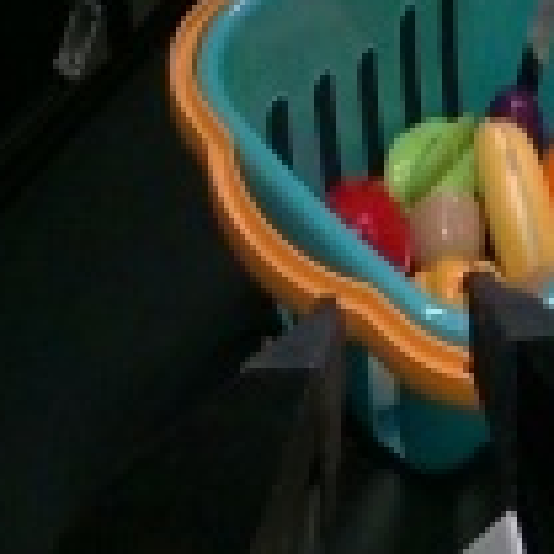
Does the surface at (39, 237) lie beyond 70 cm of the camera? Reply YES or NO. NO.
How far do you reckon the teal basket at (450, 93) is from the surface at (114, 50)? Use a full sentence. Taking depth into account, the teal basket at (450, 93) and the surface at (114, 50) are 19.6 cm apart.
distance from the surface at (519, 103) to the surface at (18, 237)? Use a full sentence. From the surface at (519, 103) to the surface at (18, 237) it is 26.5 cm.
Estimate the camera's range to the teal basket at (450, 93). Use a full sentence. From the lens, the teal basket at (450, 93) is about 46.2 cm away.
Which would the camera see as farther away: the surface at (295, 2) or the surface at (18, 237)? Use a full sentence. Comparing the surface at (18, 237) and the surface at (295, 2), the more distant object is the surface at (18, 237).
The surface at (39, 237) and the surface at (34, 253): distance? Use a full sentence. The surface at (39, 237) and the surface at (34, 253) are 0.8 cm apart.
